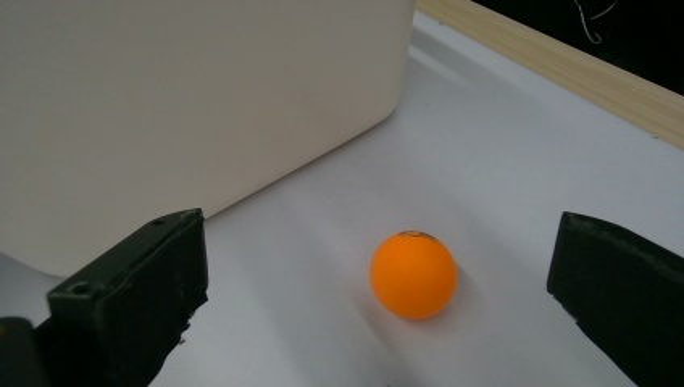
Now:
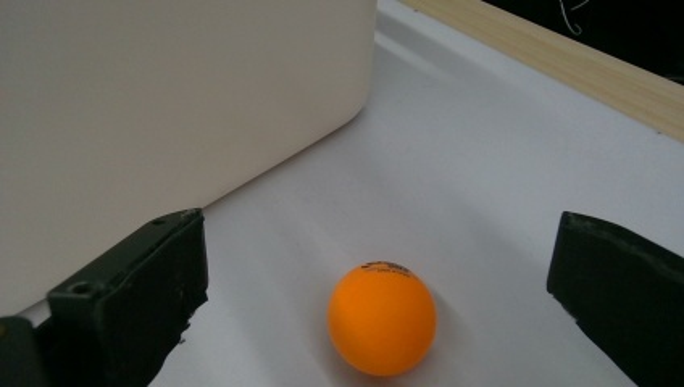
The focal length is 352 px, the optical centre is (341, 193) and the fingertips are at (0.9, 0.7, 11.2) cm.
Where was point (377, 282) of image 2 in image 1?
[410, 245]
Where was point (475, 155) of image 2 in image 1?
[492, 157]
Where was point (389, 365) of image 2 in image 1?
[417, 310]
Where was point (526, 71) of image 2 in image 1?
[540, 81]
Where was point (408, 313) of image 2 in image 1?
[435, 269]
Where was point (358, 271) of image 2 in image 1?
[395, 237]
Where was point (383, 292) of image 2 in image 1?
[415, 252]
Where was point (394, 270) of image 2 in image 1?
[424, 236]
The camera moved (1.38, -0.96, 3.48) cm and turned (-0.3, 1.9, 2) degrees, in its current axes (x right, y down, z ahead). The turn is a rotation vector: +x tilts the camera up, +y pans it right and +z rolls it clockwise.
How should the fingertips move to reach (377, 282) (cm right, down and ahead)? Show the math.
Same point in image 1: (410, 245)
Lens distortion: small
Without the rotation = (410, 245) rotated by (0.3, -1.9, -2) degrees = (400, 241)
Parallax in y = 241 - 282 = -41 px
Pixels from centre = 241 - 193 = 48 px
Depth = (focal length * move down - pixels from centre * move ahead) / parallax = (352 * (-0.96) - 48 * 3.48) / (-41) = (-337.92 - 167.04) / (-41) = -504.96 / (-41) = 12.3 cm
Right of the camera = (x - centre x) * depth / focal length = (377 - 341) * 12.3 / 352 = 1.3 cm
Down from the camera = (y - centre y) * depth / focal length = (282 - 193) * 12.3 / 352 = 3.1 cm
From the fingertips = (right, down, depth) - fingertips = (1.3, 3.1, 12.3) - (0.9, 0.7, 11.2) = (0.4, 2.4, 1.1) cm
Between the fingers? no
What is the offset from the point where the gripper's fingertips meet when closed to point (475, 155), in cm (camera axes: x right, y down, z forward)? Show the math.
Same point in image 1: (492, 157)
Lens distortion: small
Without the rotation = (492, 157) rotated by (0.3, -1.9, -2) degrees = (477, 151)
Parallax in y = 151 - 155 = -4 px, too small to triangulate
Depth ≈ 20.5 cm
Right of the camera = (x - centre x) * depth / focal length = (475 - 341) * 20.5 / 352 = 7.8 cm
Down from the camera = (y - centre y) * depth / focal length = (155 - 193) * 20.5 / 352 = -2.2 cm
From the fingertips = (right, down, depth) - fingertips = (7.8, -2.2, 20.5) - (0.9, 0.7, 11.2) = (6.9, -2.9, 9.3) cm
Between the fingers? no
